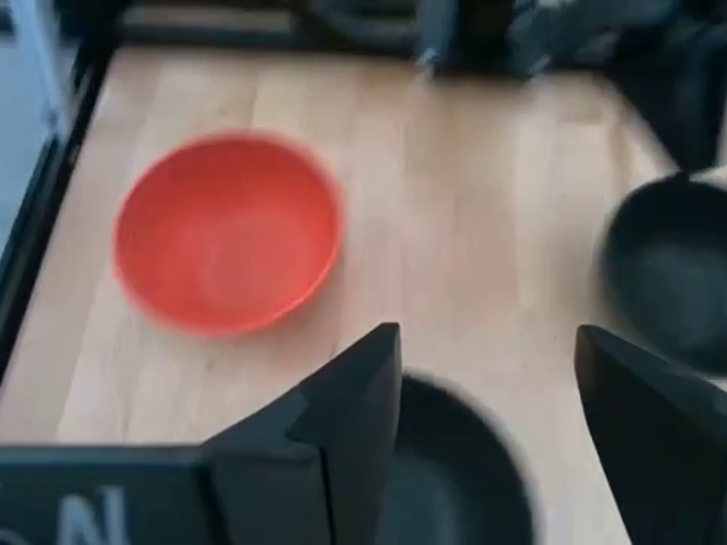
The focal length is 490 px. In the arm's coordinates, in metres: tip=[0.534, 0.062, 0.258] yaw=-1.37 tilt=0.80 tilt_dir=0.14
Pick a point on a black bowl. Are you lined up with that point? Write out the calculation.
Black bowl: pixel (705, 279)
Spot straight below the gripper: (431, 444)
Offset right in the picture ≈ 0.222 m
Offset up in the picture ≈ 0.129 m
Picture right, in the arm's axes = (cos(yaw), sin(yaw)) = (cos(-1.37), sin(-1.37)) = (0.199, -0.980)
Picture up, in the arm's axes = (-sin(yaw), cos(yaw)) = (0.980, 0.199)
Move = offset right · picture right + offset up · picture up = 0.222 · (0.199, -0.980) + 0.129 · (0.980, 0.199) = (0.171, -0.192) m
Goal = tip + move = (0.534, 0.062) + (0.171, -0.192) = (0.705, -0.130) m
Distance to move = √(0.171² + (-0.192)²) = 0.257 m
Lined up (within 0.02 m)? 0.257 ≥ 0.02, so no
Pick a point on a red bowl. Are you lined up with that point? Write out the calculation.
Red bowl: pixel (227, 224)
Spot straight below the gripper: (431, 444)
Offset right in the picture ≈ -0.157 m
Offset up in the picture ≈ 0.162 m
Picture right, in the arm's axes = (cos(yaw), sin(yaw)) = (cos(-1.37), sin(-1.37)) = (0.199, -0.980)
Picture up, in the arm's axes = (-sin(yaw), cos(yaw)) = (0.980, 0.199)
Move = offset right · picture right + offset up · picture up = -0.157 · (0.199, -0.980) + 0.162 · (0.980, 0.199) = (0.128, 0.186) m
Goal = tip + move = (0.534, 0.062) + (0.128, 0.186) = (0.662, 0.248) m
Distance to move = √(0.128² + 0.186²) = 0.226 m
Lined up (within 0.02 m)? 0.226 ≥ 0.02, so no
